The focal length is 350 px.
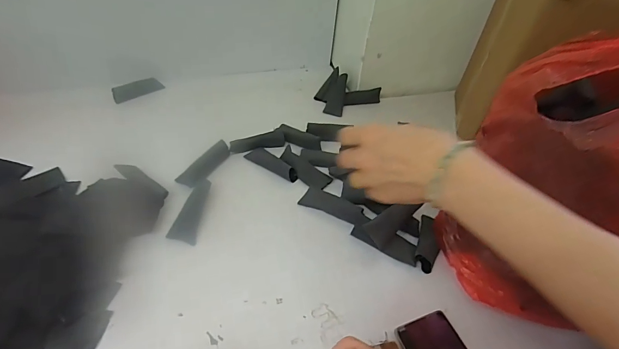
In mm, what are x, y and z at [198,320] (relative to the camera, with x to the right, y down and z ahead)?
(-141, 185, 448)

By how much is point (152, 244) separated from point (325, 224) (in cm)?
25.8

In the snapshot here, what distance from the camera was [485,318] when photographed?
0.457m

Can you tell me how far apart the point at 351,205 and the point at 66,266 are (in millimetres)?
410

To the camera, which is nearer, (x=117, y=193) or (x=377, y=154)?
(x=377, y=154)

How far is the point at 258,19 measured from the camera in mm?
901

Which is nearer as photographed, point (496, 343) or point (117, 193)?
point (496, 343)

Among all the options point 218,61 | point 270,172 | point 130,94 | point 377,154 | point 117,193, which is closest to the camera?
point 377,154

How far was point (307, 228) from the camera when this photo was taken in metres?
0.558

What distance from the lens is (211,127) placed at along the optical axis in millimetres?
702

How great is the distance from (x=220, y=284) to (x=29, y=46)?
0.656 m

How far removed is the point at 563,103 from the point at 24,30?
96.1 cm

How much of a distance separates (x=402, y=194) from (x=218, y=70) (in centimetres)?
73.8

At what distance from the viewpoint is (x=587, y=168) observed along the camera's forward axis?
0.313 meters

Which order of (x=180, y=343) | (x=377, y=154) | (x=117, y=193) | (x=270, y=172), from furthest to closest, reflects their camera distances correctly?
(x=270, y=172) → (x=117, y=193) → (x=180, y=343) → (x=377, y=154)

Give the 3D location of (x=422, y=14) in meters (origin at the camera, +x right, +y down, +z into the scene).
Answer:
(0.237, -0.334, 0.742)

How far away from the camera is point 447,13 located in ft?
2.457

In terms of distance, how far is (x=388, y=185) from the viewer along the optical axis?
321mm

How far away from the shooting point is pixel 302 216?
1.893 feet

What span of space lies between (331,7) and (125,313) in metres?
0.797

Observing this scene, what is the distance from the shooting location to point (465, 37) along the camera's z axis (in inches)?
30.86

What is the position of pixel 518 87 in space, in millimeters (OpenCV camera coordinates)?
(222, -93, 377)
